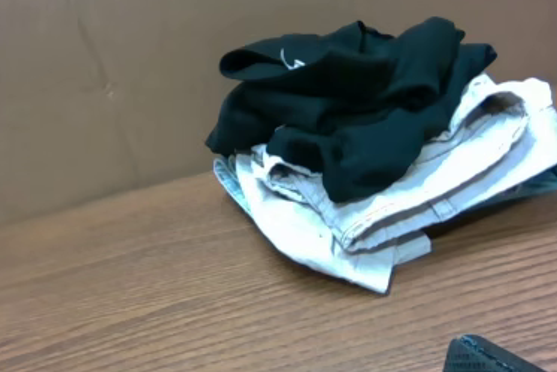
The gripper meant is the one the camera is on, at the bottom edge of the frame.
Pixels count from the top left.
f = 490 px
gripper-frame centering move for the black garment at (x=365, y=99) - right 0.117 m, then down 0.030 m
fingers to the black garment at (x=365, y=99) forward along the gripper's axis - 0.311 m
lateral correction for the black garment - right 0.117 m
